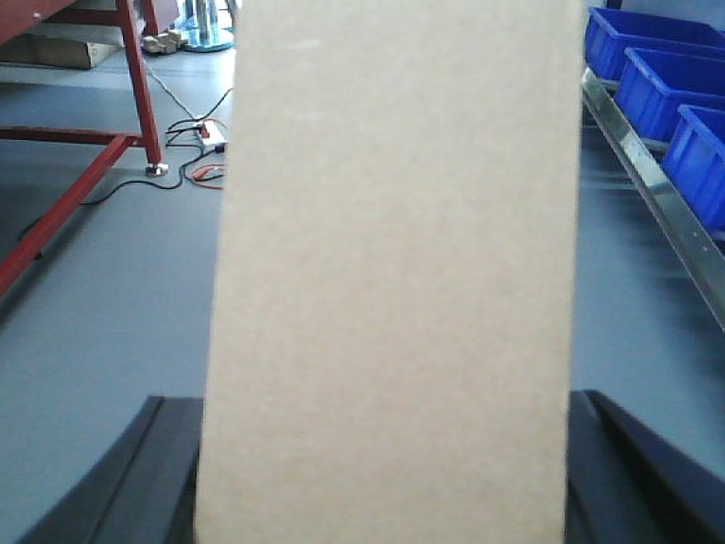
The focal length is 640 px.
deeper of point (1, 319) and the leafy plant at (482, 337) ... no leafy plant in this image
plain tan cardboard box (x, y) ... (391, 284)
